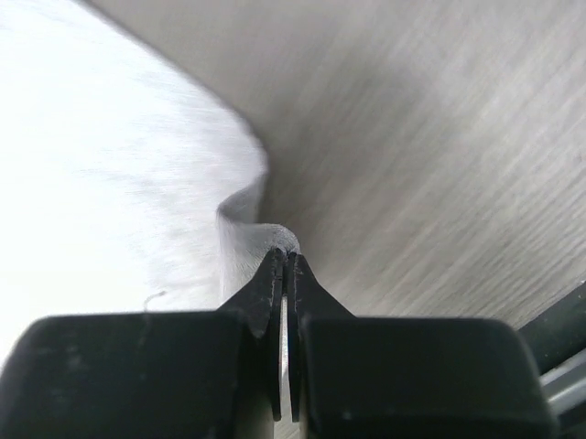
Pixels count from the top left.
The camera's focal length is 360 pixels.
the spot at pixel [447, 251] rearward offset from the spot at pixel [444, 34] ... 3.1 cm.
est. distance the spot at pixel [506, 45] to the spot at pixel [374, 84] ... 5.2 cm.
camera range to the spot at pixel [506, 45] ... 14.0 cm.
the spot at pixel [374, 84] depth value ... 15.7 cm.
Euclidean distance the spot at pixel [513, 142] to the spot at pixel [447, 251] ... 5.7 cm.
